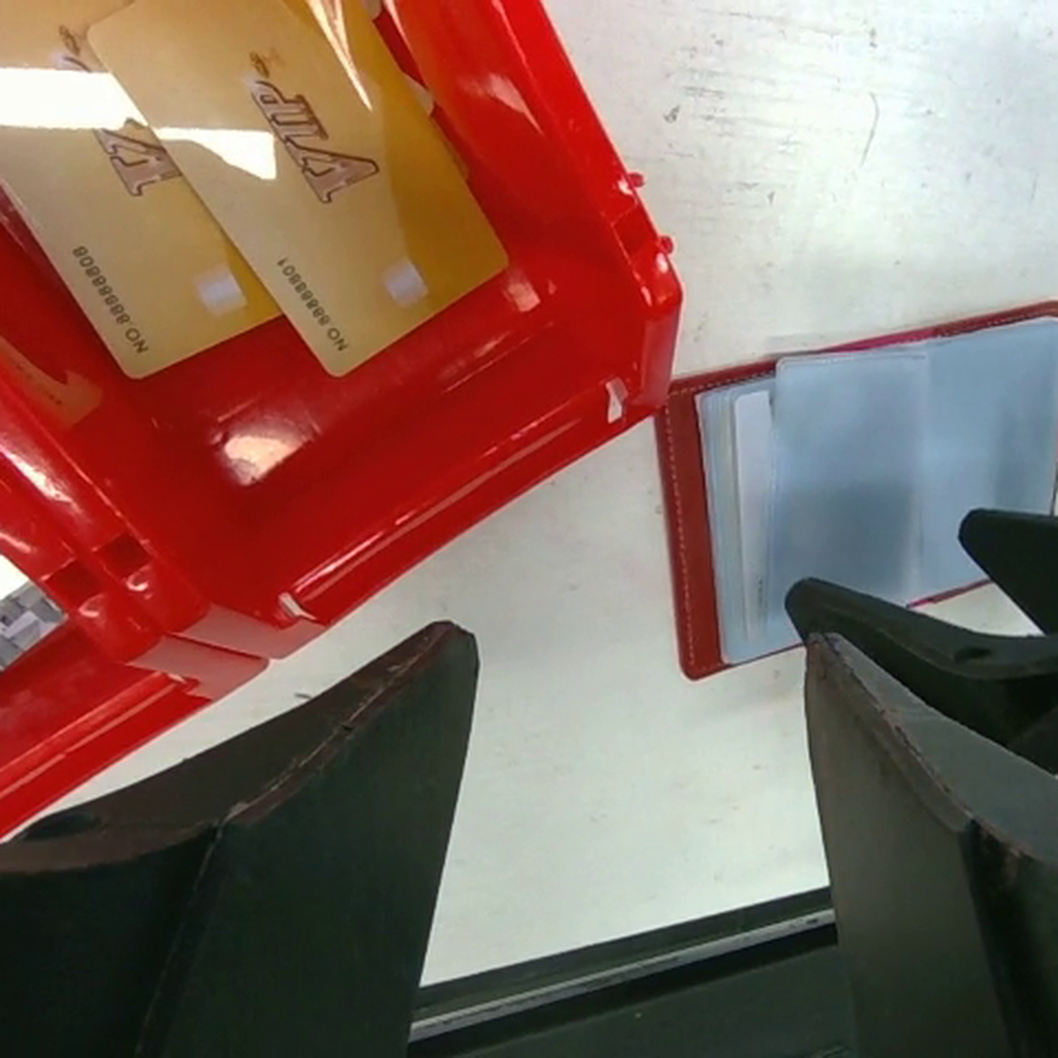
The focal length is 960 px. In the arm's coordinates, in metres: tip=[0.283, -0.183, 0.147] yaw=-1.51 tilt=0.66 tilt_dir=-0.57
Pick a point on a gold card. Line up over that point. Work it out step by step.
Gold card: at (265, 82)
Spot straight below the gripper: (484, 480)
Error right in the image: about -0.038 m
Error up in the image: about 0.088 m
Image right, in the arm's axes = (cos(yaw), sin(yaw)) = (cos(-1.51), sin(-1.51)) = (0.061, -0.998)
Image up, in the arm's axes = (-sin(yaw), cos(yaw)) = (0.998, 0.061)
Move = error right * image right + error up * image up = -0.038 * (0.061, -0.998) + 0.088 * (0.998, 0.061) = (0.086, 0.043) m
New position = tip + move = (0.283, -0.183) + (0.086, 0.043) = (0.369, -0.140) m
Distance to move = sqrt(0.086^2 + 0.043^2) = 0.096 m
Already lined up (within 0.02 m)? 0.096 >= 0.02, so no
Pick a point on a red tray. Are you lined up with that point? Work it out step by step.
Red tray: at (214, 497)
Spot straight below the gripper: (484, 480)
Error right in the image: about -0.061 m
Error up in the image: about -0.005 m
Image right, in the arm's axes = (cos(yaw), sin(yaw)) = (cos(-1.51), sin(-1.51)) = (0.061, -0.998)
Image up, in the arm's axes = (-sin(yaw), cos(yaw)) = (0.998, 0.061)
Move = error right * image right + error up * image up = -0.061 * (0.061, -0.998) + (-0.005) * (0.998, 0.061) = (-0.009, 0.061) m
New position = tip + move = (0.283, -0.183) + (-0.009, 0.061) = (0.274, -0.122) m
Distance to move = sqrt((-0.009)^2 + 0.061^2) = 0.062 m
Lined up (within 0.02 m)? 0.062 >= 0.02, so no
